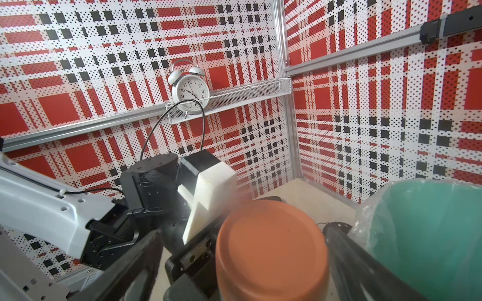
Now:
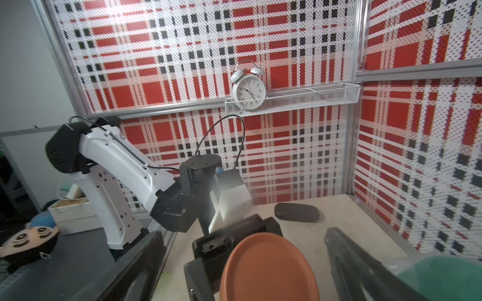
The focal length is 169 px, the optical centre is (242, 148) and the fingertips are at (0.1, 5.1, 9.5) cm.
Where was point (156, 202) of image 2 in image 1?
[89, 238]
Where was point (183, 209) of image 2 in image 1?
[135, 233]
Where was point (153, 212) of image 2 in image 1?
[85, 255]
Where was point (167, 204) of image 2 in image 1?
[108, 235]
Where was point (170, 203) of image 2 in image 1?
[112, 233]
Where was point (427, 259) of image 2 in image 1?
[387, 190]
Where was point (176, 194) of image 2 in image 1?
[119, 220]
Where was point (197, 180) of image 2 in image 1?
[151, 186]
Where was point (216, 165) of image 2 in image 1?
[175, 160]
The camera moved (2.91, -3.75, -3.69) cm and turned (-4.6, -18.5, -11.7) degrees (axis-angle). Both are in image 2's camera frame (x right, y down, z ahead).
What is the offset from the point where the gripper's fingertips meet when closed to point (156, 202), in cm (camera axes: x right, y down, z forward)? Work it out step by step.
Same point in image 1: (89, 238)
Lens distortion: small
Without the rotation = (89, 238) rotated by (4.6, 18.5, 11.7) degrees = (161, 185)
Parallax in y = 185 − 202 = -17 px
Pixels from centre = 185 − 148 = 37 px
Depth = (focal length × move down − pixels from centre × move ahead) / parallax = (169 × (-3.75) − 37 × (-3.69)) / (-17) = (-633.75 − (-136.53)) / (-17) = -497.22 / (-17) = 29.2 cm
Right of the camera ≈ -14.9 cm
Down from the camera ≈ 8.8 cm
Offset = (right, down, depth) − fingertips = (-14.9, 8.8, 29.2) − (0.1, 5.1, 9.5) = (-15.0, 3.7, 19.7) cm
Between the fingers? no
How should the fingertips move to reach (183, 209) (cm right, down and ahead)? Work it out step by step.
Same point in image 1: (135, 233)
Lens distortion: small
Without the rotation = (135, 233) rotated by (4.6, 18.5, 11.7) degrees = (191, 192)
Parallax in y = 192 − 209 = -17 px
Pixels from centre = 192 − 148 = 44 px
Depth = (focal length × move down − pixels from centre × move ahead) / parallax = (169 × (-3.75) − 44 × (-3.69)) / (-17) = (-633.75 − (-162.36)) / (-17) = -471.39 / (-17) = 27.7 cm
Right of the camera ≈ -9.7 cm
Down from the camera ≈ 9.4 cm
Offset = (right, down, depth) − fingertips = (-9.7, 9.4, 27.7) − (0.1, 5.1, 9.5) = (-9.8, 4.3, 18.2) cm
Between the fingers? no
